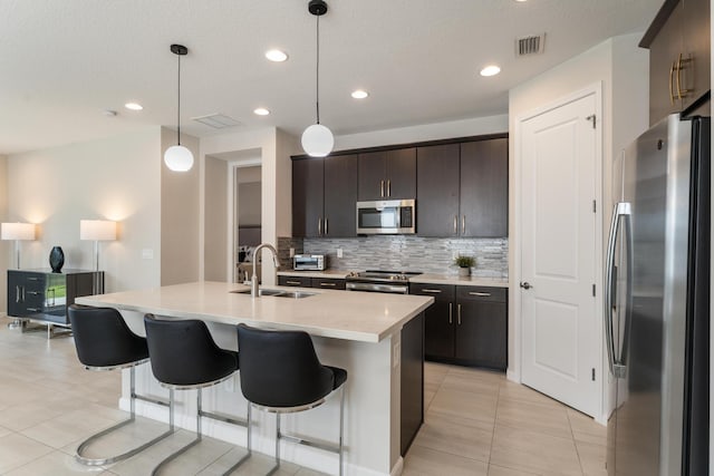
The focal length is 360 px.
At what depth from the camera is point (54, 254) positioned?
506 cm

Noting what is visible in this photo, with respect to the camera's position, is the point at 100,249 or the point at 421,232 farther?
the point at 100,249

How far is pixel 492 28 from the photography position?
2.43 meters

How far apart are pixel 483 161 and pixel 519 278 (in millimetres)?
1336

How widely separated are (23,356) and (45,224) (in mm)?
2466

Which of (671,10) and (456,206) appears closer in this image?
(671,10)

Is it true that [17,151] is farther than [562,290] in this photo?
Yes

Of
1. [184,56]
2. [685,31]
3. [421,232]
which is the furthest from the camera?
[421,232]

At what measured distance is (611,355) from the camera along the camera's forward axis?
165cm

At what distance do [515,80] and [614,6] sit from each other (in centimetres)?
105

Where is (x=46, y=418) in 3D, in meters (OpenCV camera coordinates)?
(-2.26, 1.31, 2.65)

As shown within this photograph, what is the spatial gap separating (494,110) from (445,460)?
3.42 meters

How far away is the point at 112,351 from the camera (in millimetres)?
2178

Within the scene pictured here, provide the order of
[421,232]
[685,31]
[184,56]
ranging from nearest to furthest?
[685,31]
[184,56]
[421,232]

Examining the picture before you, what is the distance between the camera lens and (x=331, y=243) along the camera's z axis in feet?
16.6

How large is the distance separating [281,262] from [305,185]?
107 centimetres

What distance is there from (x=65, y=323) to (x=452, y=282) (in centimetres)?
495

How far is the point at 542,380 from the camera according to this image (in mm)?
3086

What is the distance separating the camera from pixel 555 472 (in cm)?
206

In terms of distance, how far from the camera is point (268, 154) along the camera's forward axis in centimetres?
472

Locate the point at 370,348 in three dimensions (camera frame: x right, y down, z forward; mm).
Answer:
(74, 590, 1948)

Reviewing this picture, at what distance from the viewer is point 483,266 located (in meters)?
4.21

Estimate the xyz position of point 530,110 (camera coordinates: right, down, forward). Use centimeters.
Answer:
(151, -111, 318)
